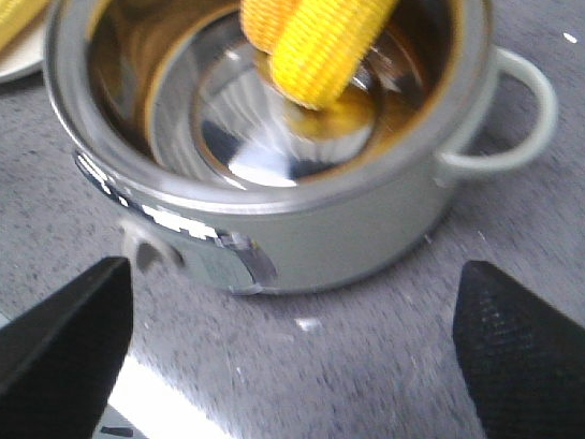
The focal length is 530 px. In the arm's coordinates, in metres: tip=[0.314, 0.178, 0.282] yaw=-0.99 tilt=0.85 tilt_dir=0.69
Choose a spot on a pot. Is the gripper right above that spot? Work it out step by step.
Pot: pixel (262, 194)
Going straight down, the gripper lands at: (342, 385)
Error right in the picture ≈ -0.029 m
Error up in the picture ≈ 0.067 m
Picture right, in the arm's axes = (cos(yaw), sin(yaw)) = (cos(-0.99), sin(-0.99)) = (0.549, -0.836)
Picture up, in the arm's axes = (-sin(yaw), cos(yaw)) = (0.836, 0.549)
Move = error right × picture right + error up × picture up = -0.029 × (0.549, -0.836) + 0.067 × (0.836, 0.549) = (0.040, 0.061) m
Goal = tip + move = (0.314, 0.178) + (0.040, 0.061) = (0.354, 0.239) m
Distance to move = √(0.040² + 0.061²) = 0.073 m
Lined up (within 0.02 m)? 0.073 ≥ 0.02, so no
